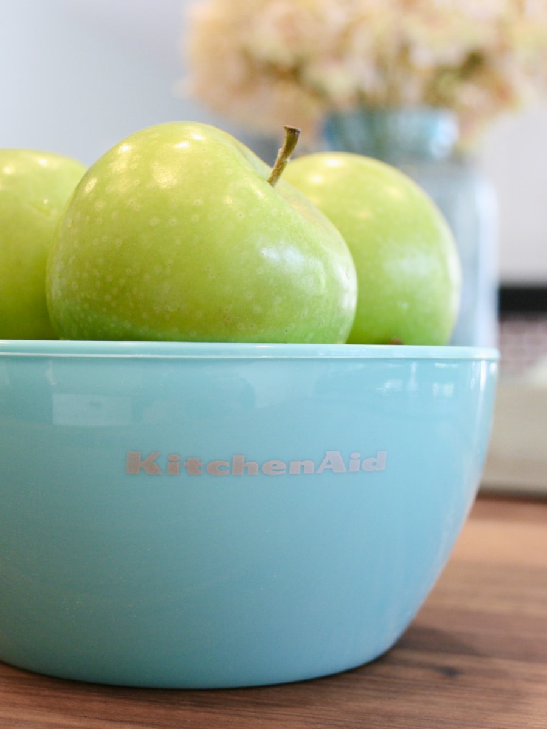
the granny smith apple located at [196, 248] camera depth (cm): 30.5
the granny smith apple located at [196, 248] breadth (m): 0.074
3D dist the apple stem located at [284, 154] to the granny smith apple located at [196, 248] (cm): 4.6
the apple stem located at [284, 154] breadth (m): 0.004
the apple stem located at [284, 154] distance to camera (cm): 33.5
